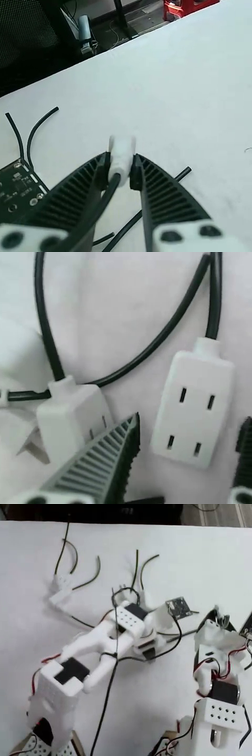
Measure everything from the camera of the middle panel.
To grasp the white outlet socket at (193, 412), the gripper must open about 1.1 in.
The length of the white outlet socket at (193, 412) is about 2.1 in.
